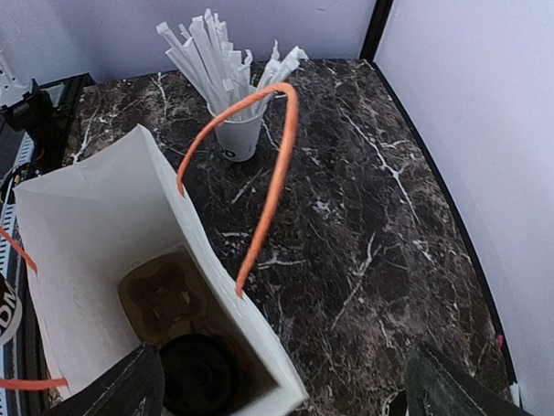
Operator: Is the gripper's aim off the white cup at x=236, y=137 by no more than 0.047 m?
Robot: No.
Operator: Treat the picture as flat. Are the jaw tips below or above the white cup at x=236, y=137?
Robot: Below.
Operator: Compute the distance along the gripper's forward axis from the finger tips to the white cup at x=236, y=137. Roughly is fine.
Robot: 40 cm.
